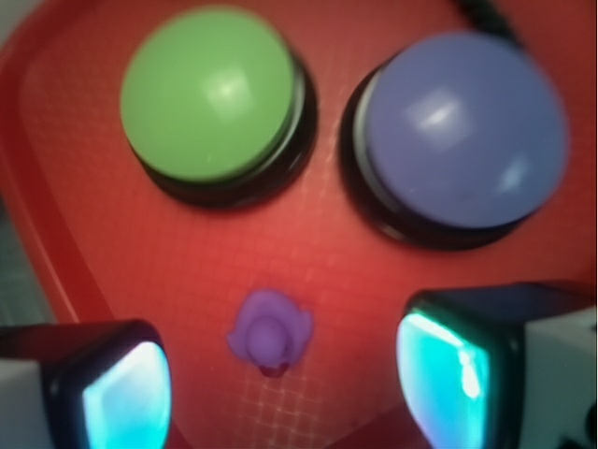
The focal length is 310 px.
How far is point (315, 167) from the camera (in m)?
0.141
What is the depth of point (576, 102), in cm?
12.6
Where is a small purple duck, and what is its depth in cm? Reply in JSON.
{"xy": [269, 334], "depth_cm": 11.7}
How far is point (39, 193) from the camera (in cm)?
15.3
